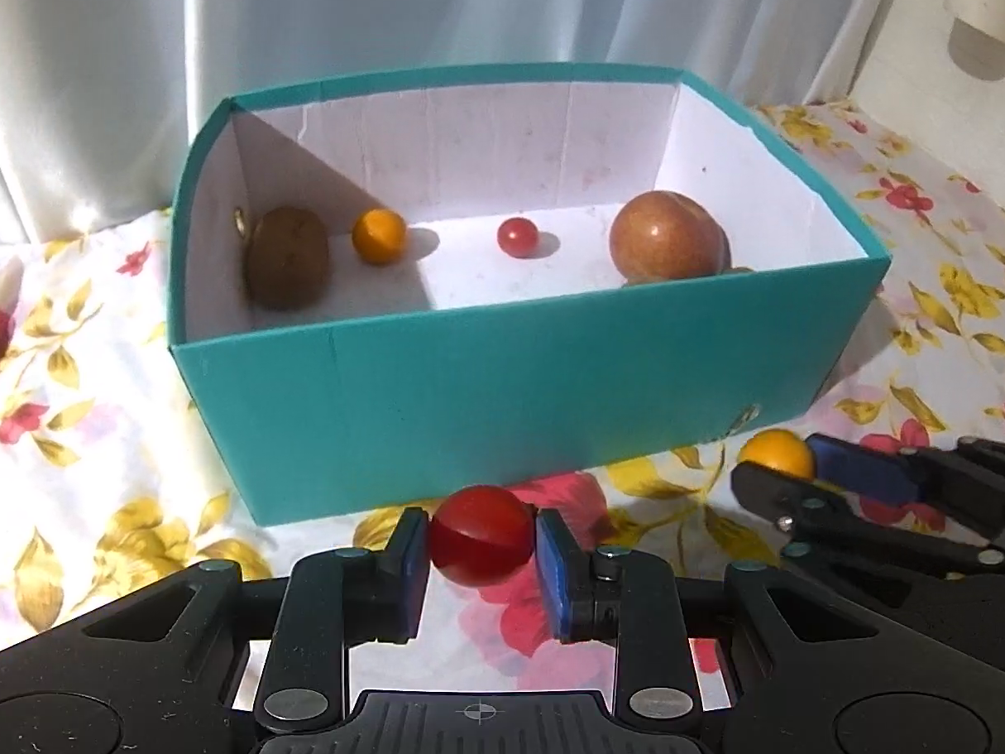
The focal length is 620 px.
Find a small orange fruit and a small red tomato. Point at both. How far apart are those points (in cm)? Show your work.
Small orange fruit: pixel (379, 235), depth ≈ 34.8 cm
Small red tomato: pixel (518, 237), depth ≈ 36.2 cm
Gap in the image plane ≈ 8.1 cm
Depth gap = 36.2 - 34.8 = 1.4 cm
Straight-line distance = sqrt(gap in the image plane^2 + depth gap^2) = sqrt(8.1^2 + 1.4^2) = 8.2 cm
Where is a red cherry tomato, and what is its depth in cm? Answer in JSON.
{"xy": [480, 547], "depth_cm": 13.1}
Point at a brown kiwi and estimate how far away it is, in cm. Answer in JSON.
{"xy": [288, 257], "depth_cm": 31.8}
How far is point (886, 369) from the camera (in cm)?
32.5
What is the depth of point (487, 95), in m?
0.341
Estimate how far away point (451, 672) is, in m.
0.213
